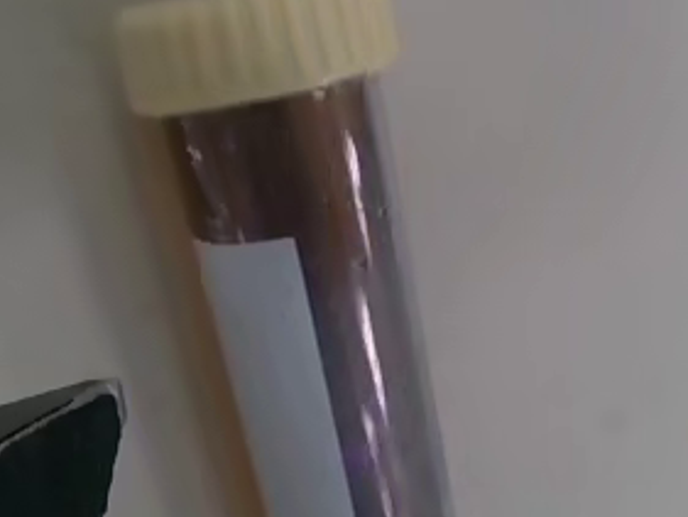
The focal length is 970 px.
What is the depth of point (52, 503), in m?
0.084
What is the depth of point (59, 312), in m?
0.141
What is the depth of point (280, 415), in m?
0.139
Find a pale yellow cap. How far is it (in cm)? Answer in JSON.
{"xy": [287, 33], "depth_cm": 11.9}
